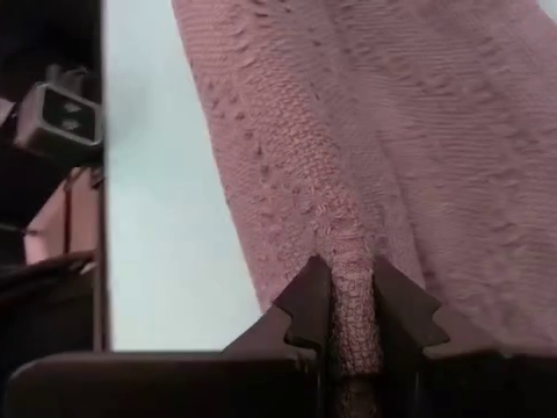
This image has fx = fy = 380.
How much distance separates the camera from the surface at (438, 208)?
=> 13.7 cm
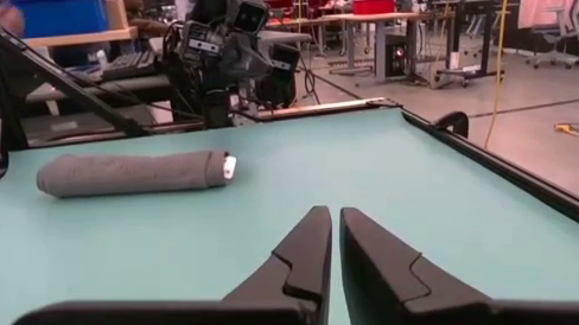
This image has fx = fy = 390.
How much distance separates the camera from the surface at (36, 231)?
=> 41.5 cm
